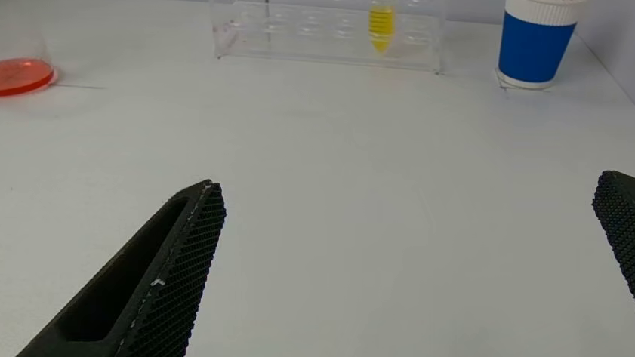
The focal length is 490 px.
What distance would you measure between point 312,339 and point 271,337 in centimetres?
2.1

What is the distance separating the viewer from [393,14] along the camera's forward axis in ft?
1.62

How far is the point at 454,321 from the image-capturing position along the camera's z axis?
253mm

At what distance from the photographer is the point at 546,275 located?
27.9cm

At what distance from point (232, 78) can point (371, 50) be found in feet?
0.48

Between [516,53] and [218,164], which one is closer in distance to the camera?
[218,164]

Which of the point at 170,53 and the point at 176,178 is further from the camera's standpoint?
the point at 170,53

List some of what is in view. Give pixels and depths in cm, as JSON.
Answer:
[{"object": "yellow tube", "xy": [380, 20], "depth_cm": 50.1}]

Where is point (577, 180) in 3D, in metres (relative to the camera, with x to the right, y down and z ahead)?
(0.201, 0.001, 0.359)

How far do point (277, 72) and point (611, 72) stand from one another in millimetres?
366

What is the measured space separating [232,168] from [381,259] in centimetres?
13.8

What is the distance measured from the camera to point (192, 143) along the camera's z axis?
0.40 meters

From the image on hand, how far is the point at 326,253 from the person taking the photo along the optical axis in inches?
11.71

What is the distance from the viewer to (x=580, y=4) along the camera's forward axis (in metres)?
0.43

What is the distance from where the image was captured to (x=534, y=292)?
0.27 metres

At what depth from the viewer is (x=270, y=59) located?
0.53 m

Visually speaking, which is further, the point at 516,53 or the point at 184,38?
the point at 184,38

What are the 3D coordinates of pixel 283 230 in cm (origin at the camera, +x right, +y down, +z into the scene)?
(-2.1, 3.3, 31.5)
